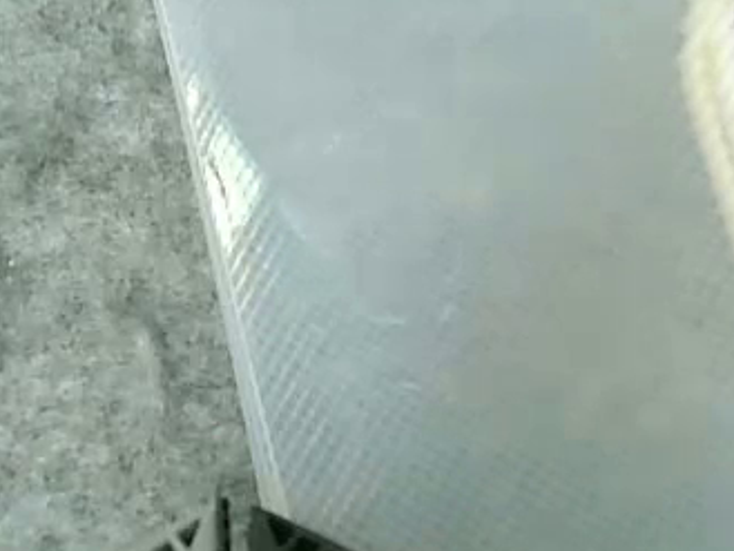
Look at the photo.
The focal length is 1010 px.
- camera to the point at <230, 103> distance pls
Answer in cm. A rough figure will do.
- Roughly 17 cm.
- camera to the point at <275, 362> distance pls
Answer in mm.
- Roughly 157 mm.
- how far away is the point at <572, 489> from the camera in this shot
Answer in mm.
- Roughly 150 mm.
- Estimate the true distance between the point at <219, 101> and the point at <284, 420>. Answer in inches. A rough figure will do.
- Roughly 2 in.
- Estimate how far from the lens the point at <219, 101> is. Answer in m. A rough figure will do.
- Roughly 0.17 m.
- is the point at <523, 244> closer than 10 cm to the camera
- No.
